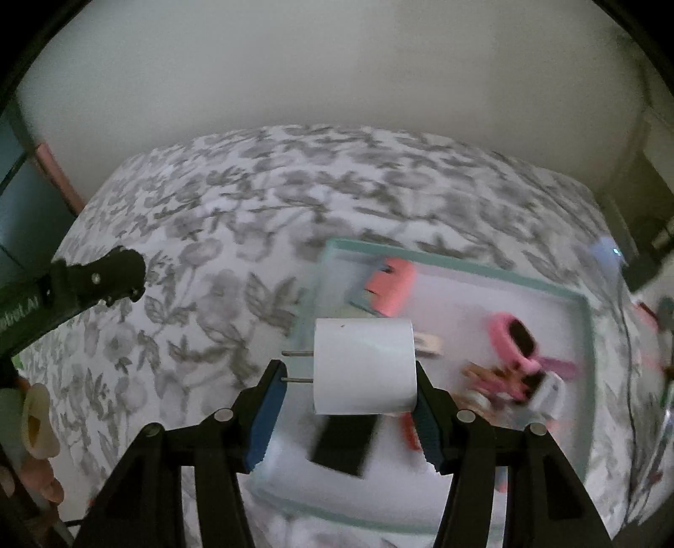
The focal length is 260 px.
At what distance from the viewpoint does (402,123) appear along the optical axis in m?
0.413

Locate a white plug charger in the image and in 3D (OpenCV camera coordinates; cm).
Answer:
(365, 365), at (0.9, 2.6, 9.7)

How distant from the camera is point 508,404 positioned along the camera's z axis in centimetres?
15.9

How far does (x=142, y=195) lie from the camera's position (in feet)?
1.276

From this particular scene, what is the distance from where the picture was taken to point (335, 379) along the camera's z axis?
0.313 ft

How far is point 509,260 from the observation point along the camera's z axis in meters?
0.251

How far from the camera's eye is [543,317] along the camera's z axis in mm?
213

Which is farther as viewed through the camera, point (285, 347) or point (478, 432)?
point (285, 347)

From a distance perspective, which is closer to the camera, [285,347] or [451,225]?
[285,347]

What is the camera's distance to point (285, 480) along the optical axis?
17.1 cm

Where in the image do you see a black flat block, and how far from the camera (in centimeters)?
(343, 443), 15.8 centimeters

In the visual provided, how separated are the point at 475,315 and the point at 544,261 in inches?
5.50

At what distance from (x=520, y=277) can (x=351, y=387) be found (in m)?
0.213

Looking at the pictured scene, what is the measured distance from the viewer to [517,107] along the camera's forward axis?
11.72 inches

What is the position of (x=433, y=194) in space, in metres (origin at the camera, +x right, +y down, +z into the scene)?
(0.116, -0.130, 0.297)

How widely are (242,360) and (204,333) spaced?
0.056 m

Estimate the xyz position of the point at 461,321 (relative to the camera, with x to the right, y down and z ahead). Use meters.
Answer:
(0.111, 0.022, 0.222)

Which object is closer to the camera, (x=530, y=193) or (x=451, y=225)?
(x=451, y=225)

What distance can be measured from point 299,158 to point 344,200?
0.134m
